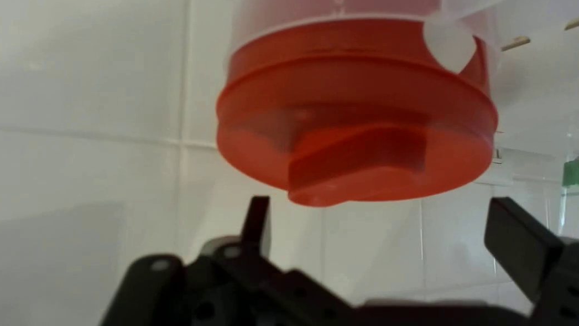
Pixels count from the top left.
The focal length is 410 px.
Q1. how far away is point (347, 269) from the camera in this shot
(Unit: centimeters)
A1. 32.1

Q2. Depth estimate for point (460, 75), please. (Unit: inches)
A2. 5.3

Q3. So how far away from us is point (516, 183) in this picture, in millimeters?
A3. 440

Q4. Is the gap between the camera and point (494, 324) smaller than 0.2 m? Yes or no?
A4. yes

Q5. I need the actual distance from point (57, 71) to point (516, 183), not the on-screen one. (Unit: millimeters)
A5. 440

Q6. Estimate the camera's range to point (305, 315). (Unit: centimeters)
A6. 8.4

